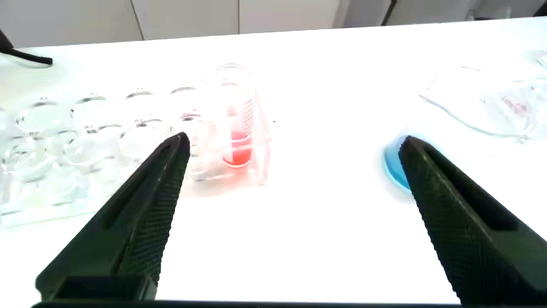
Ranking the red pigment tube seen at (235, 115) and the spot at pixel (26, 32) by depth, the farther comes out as the spot at pixel (26, 32).
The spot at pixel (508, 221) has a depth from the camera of 0.076 m.
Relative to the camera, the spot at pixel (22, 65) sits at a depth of 0.332 m.
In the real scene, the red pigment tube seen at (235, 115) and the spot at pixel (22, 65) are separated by 0.312 m, point to point.
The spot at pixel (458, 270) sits 0.082 m from the camera.
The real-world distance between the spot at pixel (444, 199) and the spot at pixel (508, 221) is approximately 0.017 m.
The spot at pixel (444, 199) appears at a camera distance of 0.089 m.
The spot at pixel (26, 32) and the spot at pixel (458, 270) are 1.156 m apart.
